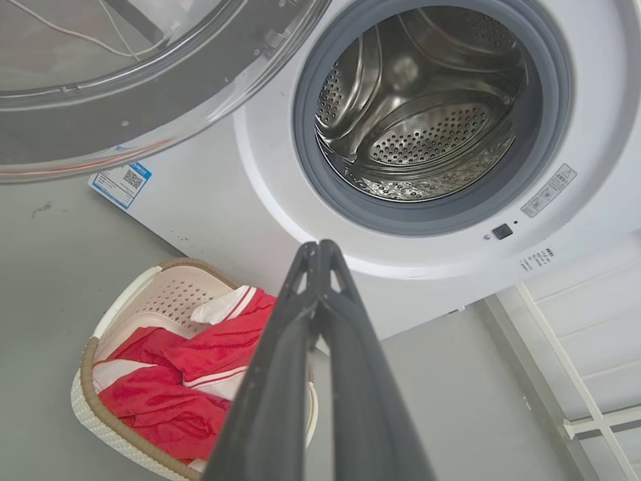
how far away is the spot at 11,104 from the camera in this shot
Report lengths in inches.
8.6 in.
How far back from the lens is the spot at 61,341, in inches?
17.9 in.
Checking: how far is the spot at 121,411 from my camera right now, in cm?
39.8 cm.
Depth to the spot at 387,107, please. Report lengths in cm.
77.5 cm.
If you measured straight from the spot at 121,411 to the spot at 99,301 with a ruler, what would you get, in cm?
19.1 cm.
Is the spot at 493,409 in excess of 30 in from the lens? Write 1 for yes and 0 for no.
1
